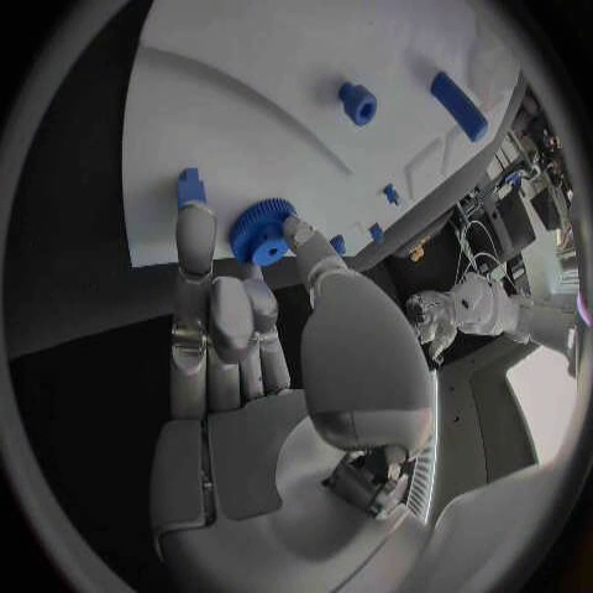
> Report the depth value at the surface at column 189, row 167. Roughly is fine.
7 cm.
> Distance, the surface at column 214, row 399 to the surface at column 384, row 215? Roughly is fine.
29 cm.
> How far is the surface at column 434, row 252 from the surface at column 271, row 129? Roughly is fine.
287 cm.
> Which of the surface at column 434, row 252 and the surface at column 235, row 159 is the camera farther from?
The surface at column 434, row 252.
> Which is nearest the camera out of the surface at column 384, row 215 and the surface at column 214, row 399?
The surface at column 214, row 399.
